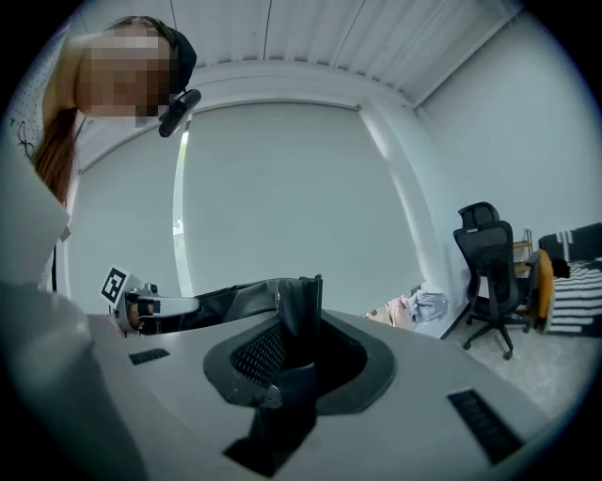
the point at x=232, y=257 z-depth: 0.736m
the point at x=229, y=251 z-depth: 0.736m
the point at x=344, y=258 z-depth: 0.881m
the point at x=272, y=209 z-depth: 0.826m
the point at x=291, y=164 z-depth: 0.903m
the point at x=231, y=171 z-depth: 0.808m
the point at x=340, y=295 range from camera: 0.841m
